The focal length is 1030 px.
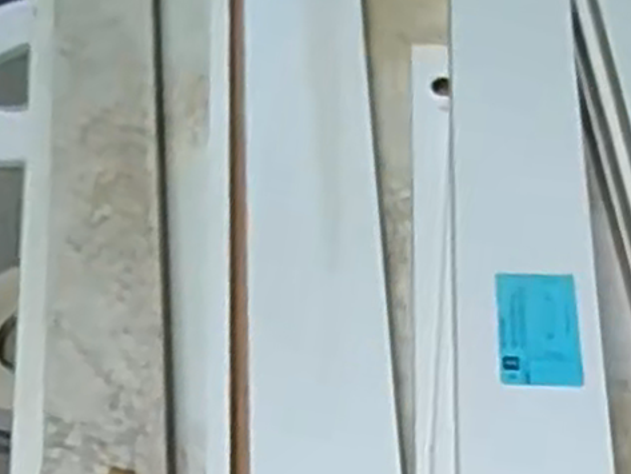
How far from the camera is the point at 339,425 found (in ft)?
1.671

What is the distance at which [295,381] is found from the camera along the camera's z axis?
1.707ft

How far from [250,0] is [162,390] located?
0.856 feet

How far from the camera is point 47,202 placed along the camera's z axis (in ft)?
1.901

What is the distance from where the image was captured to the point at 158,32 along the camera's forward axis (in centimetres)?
64.8

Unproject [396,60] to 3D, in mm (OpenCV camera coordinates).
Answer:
(52, -110, 645)

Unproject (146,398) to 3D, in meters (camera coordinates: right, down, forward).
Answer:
(-0.082, 0.080, 0.519)

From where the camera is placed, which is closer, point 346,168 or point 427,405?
point 427,405

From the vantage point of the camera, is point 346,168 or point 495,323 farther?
point 346,168

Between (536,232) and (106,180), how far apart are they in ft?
0.784

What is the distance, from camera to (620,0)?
1.944ft

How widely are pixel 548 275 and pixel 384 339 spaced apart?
0.092 meters

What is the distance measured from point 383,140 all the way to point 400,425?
0.185 m

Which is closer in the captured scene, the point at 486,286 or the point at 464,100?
the point at 486,286

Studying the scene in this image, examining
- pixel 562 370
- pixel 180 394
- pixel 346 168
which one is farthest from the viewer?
pixel 346 168

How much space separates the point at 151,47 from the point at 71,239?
13.8cm

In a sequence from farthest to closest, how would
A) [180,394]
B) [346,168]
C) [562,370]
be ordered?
[346,168] > [180,394] > [562,370]

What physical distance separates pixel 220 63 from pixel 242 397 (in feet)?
0.711

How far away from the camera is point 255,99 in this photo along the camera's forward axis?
2.002 ft

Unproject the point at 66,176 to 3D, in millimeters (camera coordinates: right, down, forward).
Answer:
(-135, -33, 585)

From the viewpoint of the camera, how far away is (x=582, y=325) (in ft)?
1.615

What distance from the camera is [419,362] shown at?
51.9 centimetres

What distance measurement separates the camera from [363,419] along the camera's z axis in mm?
511
